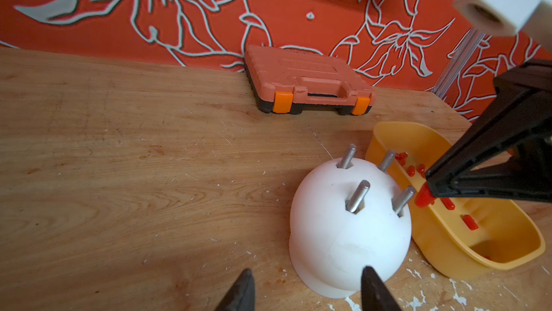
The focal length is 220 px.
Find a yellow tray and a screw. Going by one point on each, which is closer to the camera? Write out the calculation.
Yellow tray: at (464, 253), depth ~ 24.1 cm
Screw: at (355, 200), depth ~ 16.7 cm
Comparison: 16.7 < 24.1
Closer to the camera: screw
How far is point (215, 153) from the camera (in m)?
0.323
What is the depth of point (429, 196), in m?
0.183
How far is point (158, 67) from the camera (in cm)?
44.3
